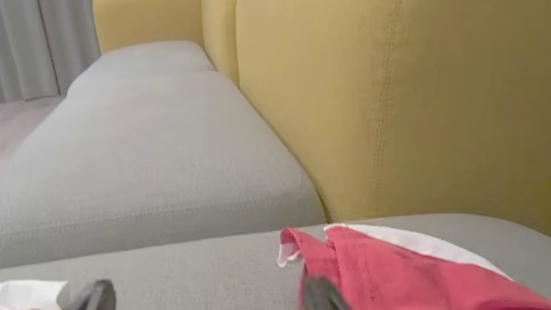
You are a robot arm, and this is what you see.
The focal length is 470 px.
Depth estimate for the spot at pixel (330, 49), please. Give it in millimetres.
707 mm
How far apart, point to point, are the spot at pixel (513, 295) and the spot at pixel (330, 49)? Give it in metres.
0.486 m
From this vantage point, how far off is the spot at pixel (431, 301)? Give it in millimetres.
265 mm
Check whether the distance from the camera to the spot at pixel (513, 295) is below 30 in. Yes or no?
Yes
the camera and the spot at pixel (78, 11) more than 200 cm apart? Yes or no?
Yes
